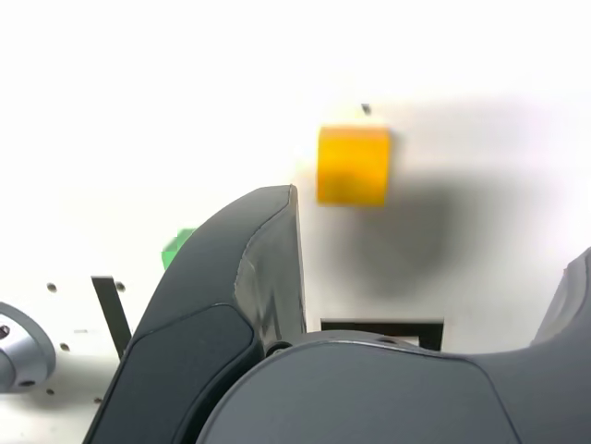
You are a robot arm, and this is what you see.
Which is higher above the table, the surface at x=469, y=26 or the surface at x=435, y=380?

the surface at x=435, y=380

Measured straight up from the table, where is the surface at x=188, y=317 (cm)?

18.3cm

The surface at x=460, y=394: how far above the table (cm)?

20.0cm

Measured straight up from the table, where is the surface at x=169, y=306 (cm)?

18.0cm

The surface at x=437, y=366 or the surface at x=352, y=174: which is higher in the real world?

the surface at x=437, y=366

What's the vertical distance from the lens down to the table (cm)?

24.0cm

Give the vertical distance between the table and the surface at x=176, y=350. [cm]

19.0cm

